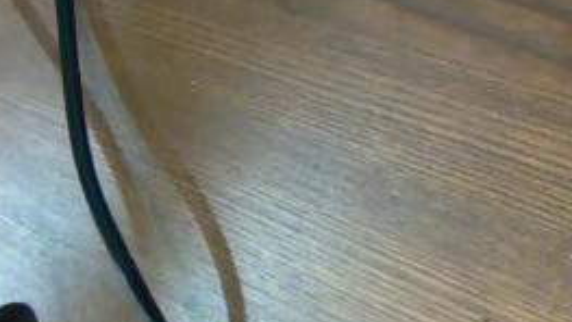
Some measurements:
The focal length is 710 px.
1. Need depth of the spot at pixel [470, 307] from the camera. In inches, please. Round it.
7 inches
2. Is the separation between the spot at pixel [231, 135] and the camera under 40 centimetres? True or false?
true
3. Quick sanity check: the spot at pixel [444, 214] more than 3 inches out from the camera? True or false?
true
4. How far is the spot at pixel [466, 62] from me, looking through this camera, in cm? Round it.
17 centimetres
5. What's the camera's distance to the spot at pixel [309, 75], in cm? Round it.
20 centimetres
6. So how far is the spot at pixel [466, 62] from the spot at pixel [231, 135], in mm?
82 millimetres
